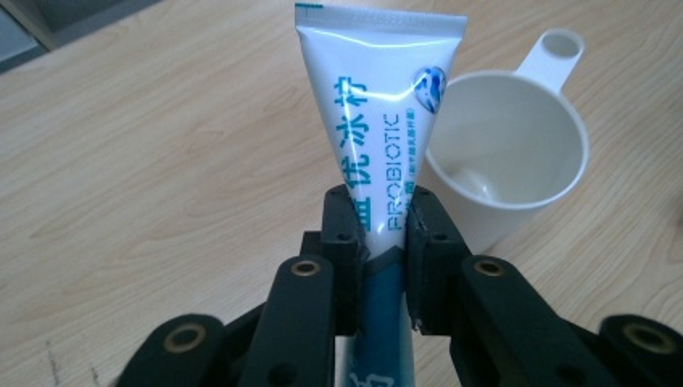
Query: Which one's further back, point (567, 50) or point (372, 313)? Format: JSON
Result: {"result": "point (567, 50)"}
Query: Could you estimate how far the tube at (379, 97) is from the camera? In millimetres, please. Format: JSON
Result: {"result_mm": 86}
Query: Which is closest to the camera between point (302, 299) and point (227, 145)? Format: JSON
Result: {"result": "point (302, 299)"}
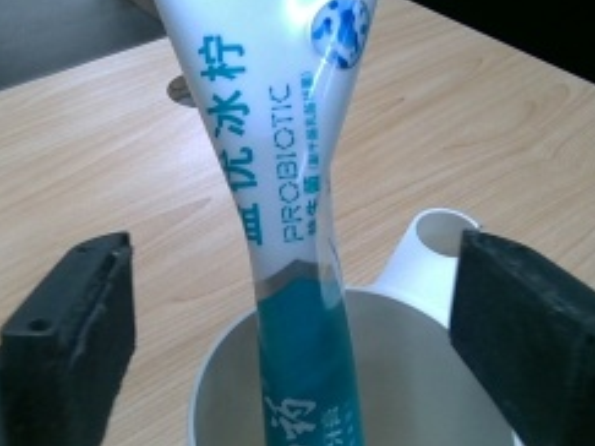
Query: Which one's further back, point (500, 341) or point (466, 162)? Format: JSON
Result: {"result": "point (466, 162)"}
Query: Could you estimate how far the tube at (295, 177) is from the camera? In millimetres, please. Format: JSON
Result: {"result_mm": 97}
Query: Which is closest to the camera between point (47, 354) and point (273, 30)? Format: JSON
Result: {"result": "point (47, 354)"}
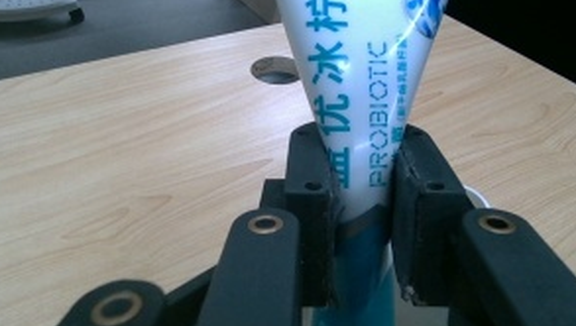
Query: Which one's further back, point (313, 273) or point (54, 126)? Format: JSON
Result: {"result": "point (54, 126)"}
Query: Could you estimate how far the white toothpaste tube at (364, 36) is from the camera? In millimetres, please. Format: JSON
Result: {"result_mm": 78}
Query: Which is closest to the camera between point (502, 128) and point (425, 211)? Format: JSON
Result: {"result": "point (425, 211)"}
